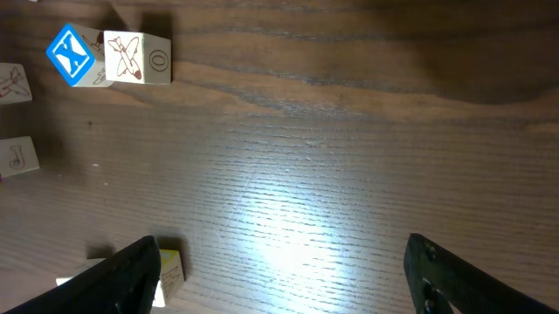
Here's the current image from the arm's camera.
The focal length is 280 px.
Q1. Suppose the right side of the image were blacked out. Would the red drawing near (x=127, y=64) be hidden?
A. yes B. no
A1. B

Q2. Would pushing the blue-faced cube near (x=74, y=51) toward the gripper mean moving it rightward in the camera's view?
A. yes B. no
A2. A

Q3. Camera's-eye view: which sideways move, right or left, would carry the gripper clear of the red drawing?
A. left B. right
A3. B

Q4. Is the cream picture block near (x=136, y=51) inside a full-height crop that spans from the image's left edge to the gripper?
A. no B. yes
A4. B

